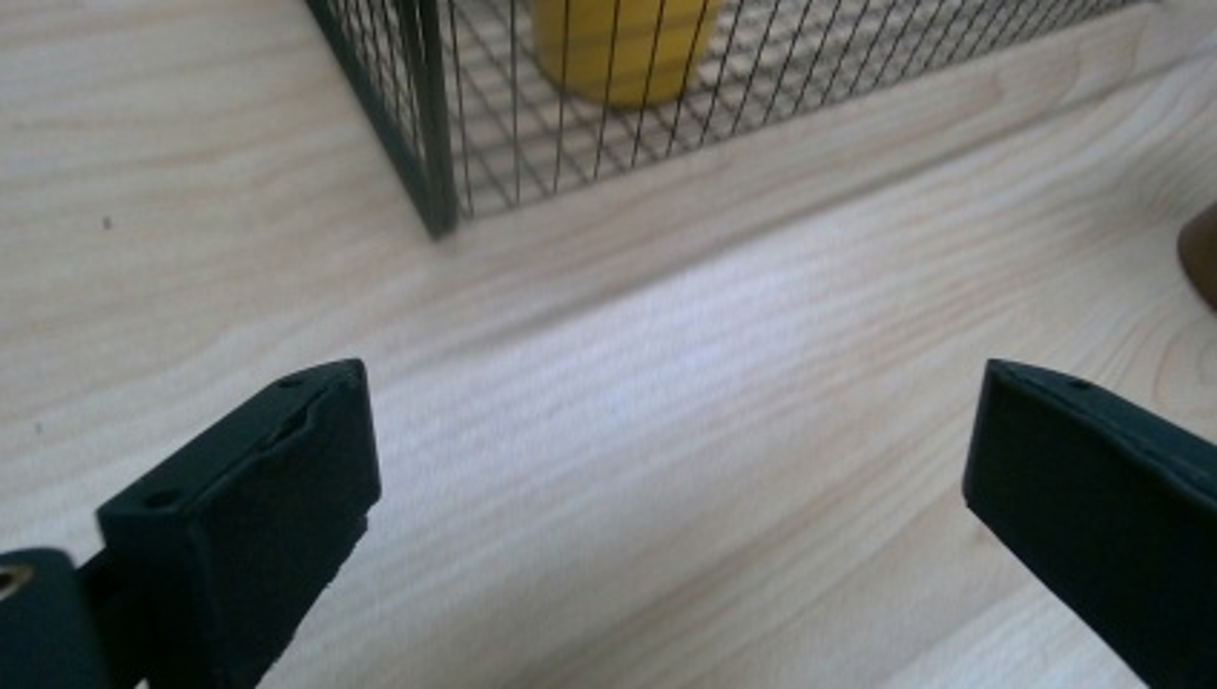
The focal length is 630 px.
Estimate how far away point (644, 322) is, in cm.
16.9
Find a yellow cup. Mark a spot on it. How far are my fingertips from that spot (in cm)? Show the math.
Where the fingertips would meet: at (661, 386), depth: about 11.4 cm
Yellow cup: at (624, 50), depth: about 19.1 cm
Forward = object depth - fingertip depth = 19.1 - 11.4 = 7.7 cm
Right of the fingertips: about -0.5 cm
Down from the fingertips: about -9.8 cm
Straight-line distance = sqrt(forward^2 + right^2 + down^2) = sqrt(7.7^2 + (-0.5)^2 + (-9.8)^2) = 12.5 cm
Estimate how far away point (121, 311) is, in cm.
15.2
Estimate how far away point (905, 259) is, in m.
0.19
